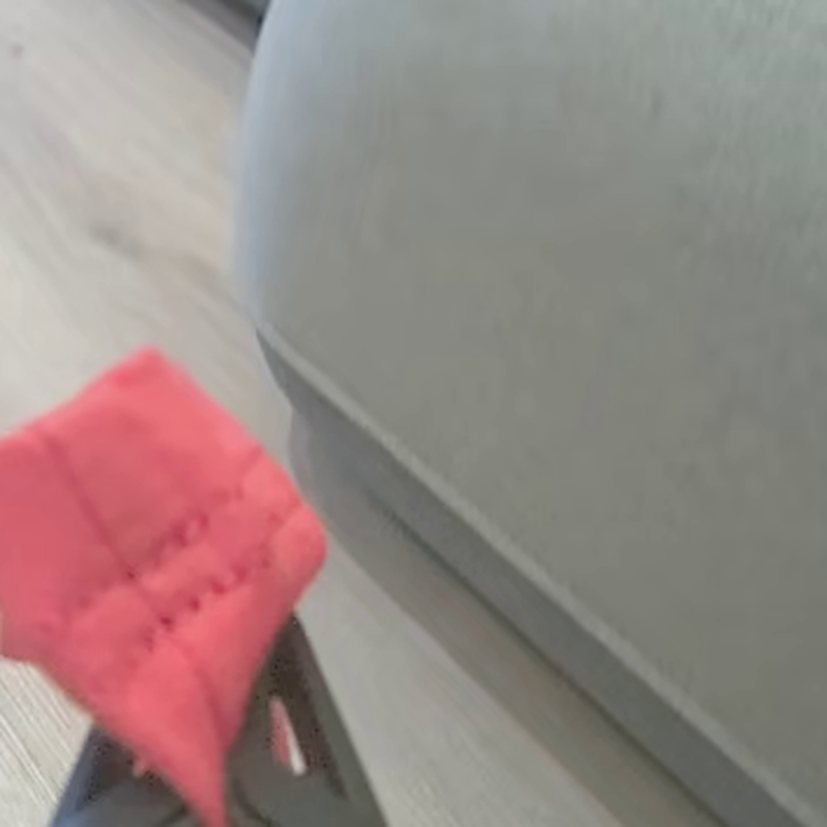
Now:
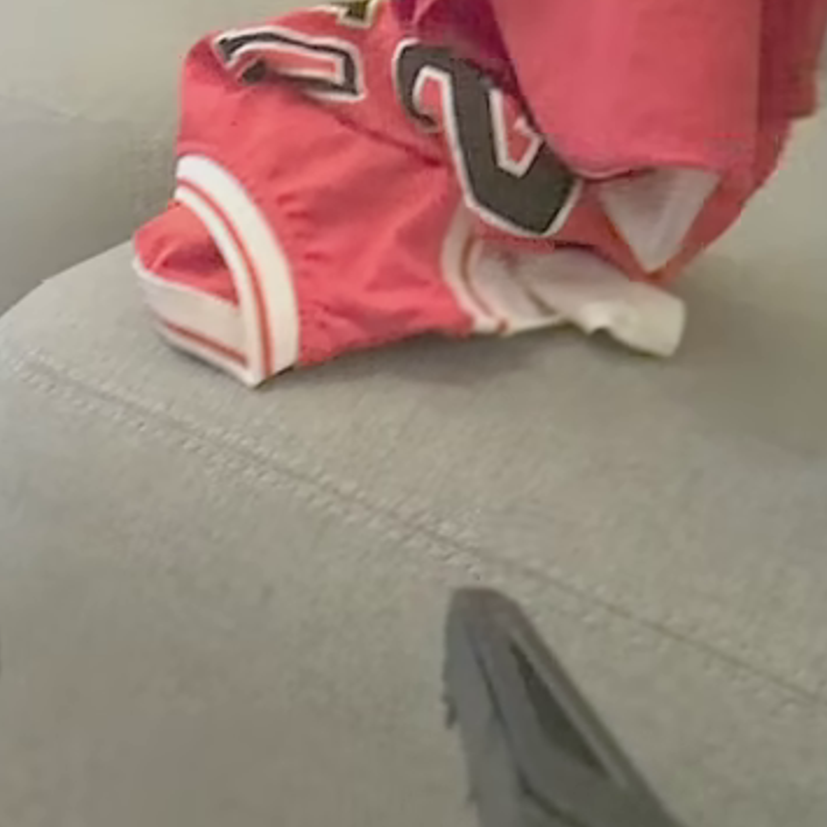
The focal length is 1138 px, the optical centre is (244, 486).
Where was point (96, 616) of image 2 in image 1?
[461, 124]
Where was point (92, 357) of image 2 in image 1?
out of view
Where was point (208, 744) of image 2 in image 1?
[553, 264]
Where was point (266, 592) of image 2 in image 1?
[657, 105]
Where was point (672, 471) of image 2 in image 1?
out of view
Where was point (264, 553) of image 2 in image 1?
[664, 63]
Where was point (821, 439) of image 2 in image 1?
out of view
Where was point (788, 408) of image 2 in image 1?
out of view
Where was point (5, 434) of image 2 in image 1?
out of view
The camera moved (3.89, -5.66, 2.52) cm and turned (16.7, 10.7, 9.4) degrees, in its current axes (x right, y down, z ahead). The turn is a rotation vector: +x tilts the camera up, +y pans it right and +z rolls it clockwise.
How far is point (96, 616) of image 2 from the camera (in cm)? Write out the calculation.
In image 1: (461, 124)
Lens distortion: small
Corrected for the turn = (461, 124) rotated by (-16.7, -10.7, -9.4) degrees = (209, 458)
Parallax in y = 458 − 616 = -158 px
Pixels from centre = 458 − 486 = -28 px
Depth = (focal length × move down − pixels from centre × move ahead) / parallax = (1138 × (-5.66) − (-28) × 2.52) / (-158) = (-6441.08 − (-70.56)) / (-158) = -6370.52 / (-158) = 40.3 cm
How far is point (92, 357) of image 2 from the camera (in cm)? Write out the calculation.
In image 1: out of view, so can't triangulate
Depth ≈ 41.5 cm
